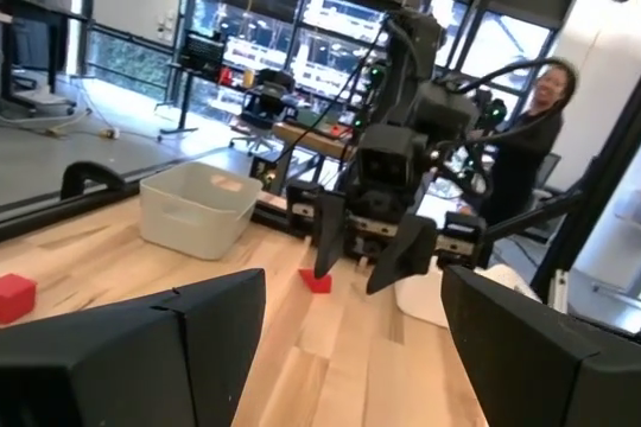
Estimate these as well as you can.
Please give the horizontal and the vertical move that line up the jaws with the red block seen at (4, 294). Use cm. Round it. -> 29 centimeters to the left, 12 centimeters down.
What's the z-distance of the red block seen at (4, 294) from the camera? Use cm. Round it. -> 34 centimeters.
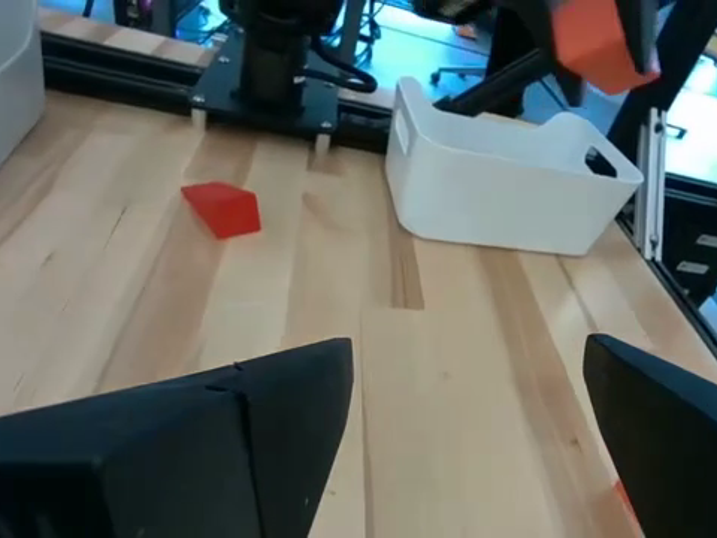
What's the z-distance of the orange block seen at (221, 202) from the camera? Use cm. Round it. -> 33 centimeters.
